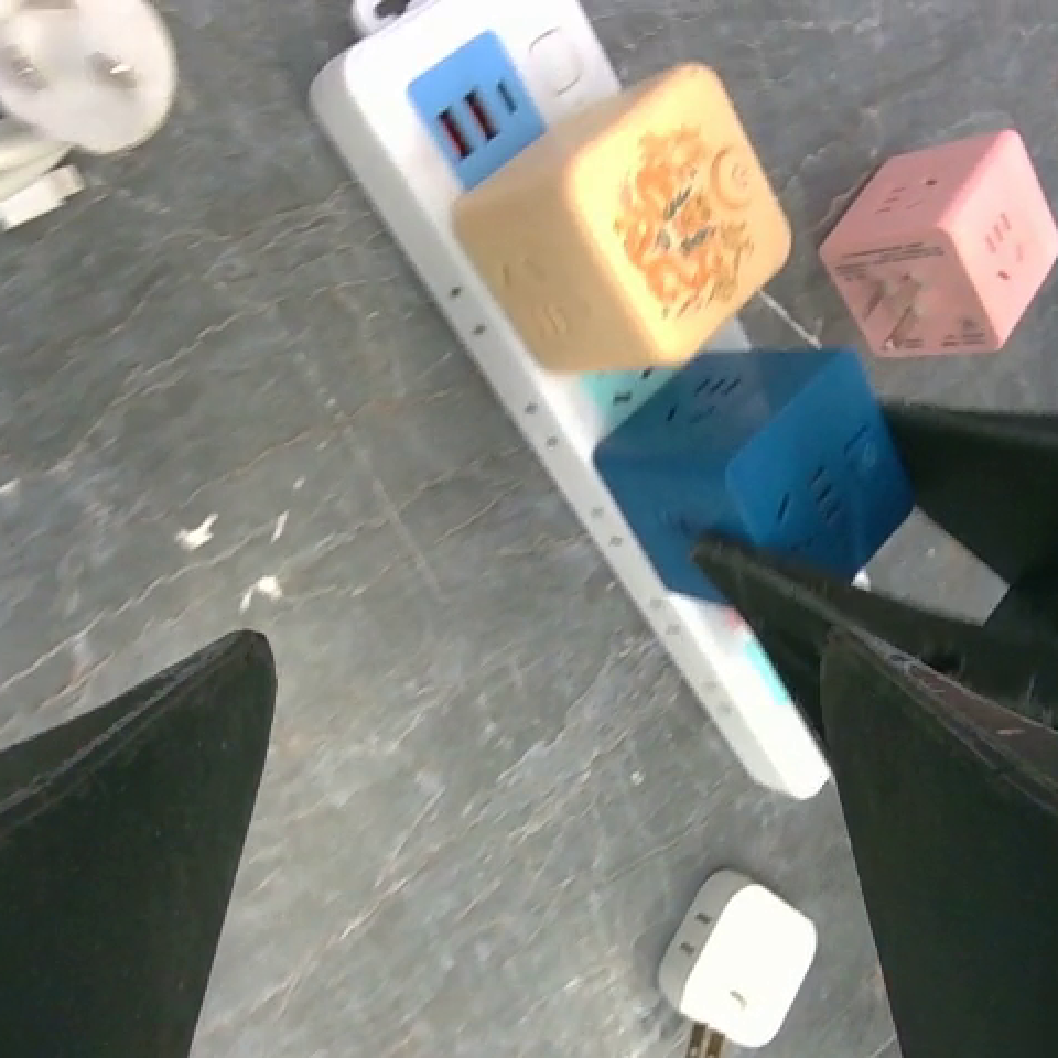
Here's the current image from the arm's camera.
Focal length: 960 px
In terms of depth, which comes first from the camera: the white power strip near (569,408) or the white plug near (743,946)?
the white power strip
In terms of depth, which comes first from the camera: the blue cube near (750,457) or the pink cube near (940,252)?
the blue cube
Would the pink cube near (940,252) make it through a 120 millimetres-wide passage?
yep
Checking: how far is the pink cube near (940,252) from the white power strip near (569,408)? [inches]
6 inches
